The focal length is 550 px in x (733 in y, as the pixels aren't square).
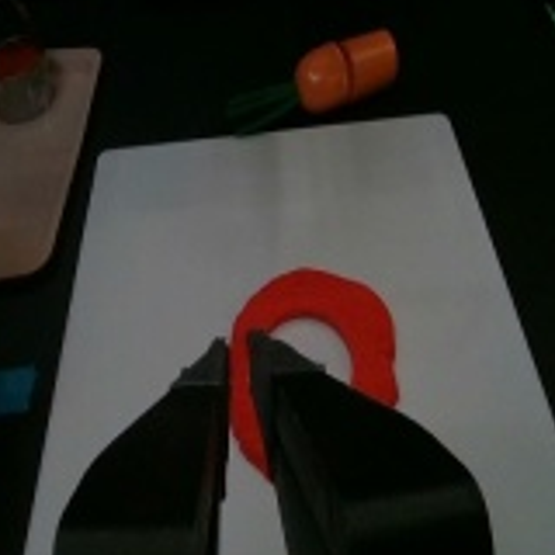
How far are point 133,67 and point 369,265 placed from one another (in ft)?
0.851

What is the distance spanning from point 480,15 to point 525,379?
274mm

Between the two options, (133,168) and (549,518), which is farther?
(133,168)

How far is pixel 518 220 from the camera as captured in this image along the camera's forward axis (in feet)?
1.182

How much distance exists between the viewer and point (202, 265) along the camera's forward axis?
355 millimetres

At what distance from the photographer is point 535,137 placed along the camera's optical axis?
397 millimetres

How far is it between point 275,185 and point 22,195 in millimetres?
193

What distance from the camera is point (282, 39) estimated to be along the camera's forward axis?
0.476m

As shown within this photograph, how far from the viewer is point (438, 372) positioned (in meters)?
0.308

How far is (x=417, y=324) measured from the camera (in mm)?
324

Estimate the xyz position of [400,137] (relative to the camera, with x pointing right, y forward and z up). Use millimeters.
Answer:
(88, 402, 76)

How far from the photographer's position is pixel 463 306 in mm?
328

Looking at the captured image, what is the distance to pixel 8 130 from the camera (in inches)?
17.30

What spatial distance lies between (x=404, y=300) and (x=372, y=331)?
2.8cm

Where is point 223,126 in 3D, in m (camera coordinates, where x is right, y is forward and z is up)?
(-0.042, 0.424, 0.089)

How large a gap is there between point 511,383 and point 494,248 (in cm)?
7.5

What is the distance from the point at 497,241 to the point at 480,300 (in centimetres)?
4.0

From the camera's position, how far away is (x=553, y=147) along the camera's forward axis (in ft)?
1.286

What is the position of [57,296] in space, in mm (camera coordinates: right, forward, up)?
(-146, 349, -9)

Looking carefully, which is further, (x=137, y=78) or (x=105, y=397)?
(x=137, y=78)
